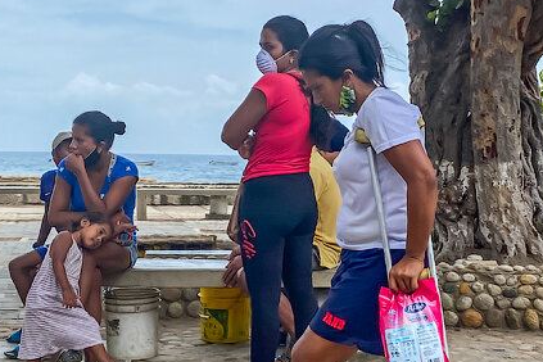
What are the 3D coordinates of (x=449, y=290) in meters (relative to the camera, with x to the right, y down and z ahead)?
(1.46, 0.90, 7.08)

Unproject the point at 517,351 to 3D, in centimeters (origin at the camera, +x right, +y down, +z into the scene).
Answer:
(180, 124, 630)

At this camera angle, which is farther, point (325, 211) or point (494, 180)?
point (494, 180)

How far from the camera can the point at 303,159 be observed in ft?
14.2

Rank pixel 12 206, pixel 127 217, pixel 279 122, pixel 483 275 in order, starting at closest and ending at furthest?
pixel 279 122, pixel 127 217, pixel 483 275, pixel 12 206

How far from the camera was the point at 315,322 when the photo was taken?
3222 millimetres

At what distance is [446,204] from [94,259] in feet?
13.0

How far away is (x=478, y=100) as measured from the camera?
789cm

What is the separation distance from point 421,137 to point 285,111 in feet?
4.03

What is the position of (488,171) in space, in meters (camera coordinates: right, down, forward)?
(1.98, -0.09, 7.94)

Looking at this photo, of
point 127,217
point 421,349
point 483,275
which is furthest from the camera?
point 483,275

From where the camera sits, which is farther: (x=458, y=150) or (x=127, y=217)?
(x=458, y=150)

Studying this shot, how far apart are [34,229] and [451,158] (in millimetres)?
11245

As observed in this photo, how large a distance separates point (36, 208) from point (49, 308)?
66.8 feet

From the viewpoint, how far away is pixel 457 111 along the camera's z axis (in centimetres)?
829

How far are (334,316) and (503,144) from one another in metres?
5.16

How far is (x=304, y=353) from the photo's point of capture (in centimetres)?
317

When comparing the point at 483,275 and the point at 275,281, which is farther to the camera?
the point at 483,275

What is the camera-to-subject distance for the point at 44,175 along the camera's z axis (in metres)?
6.73

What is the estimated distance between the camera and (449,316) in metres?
7.02

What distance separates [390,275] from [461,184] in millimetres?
5295

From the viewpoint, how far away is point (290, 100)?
4.29 metres

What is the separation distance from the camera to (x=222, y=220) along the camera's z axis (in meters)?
17.9
